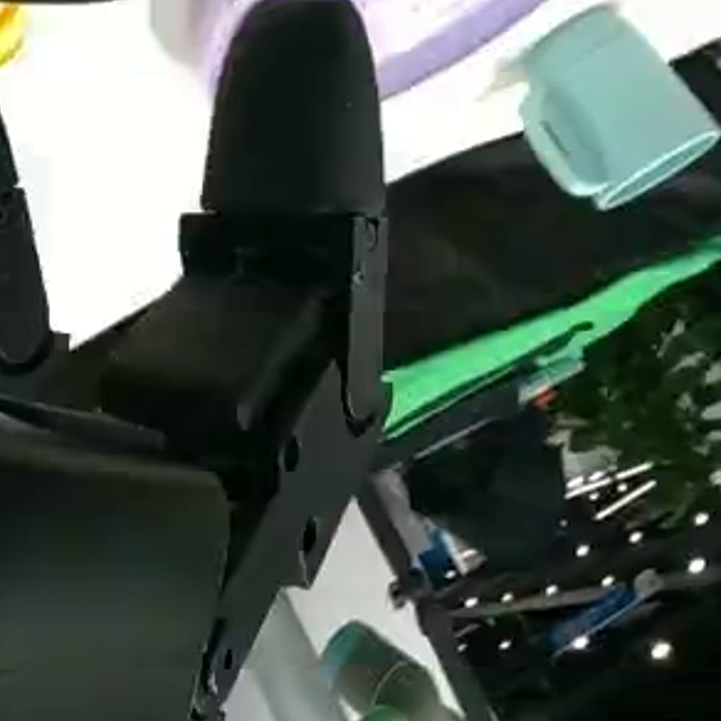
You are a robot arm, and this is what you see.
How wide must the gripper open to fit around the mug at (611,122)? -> About 3.3 inches
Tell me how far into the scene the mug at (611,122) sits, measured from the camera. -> About 20.5 inches
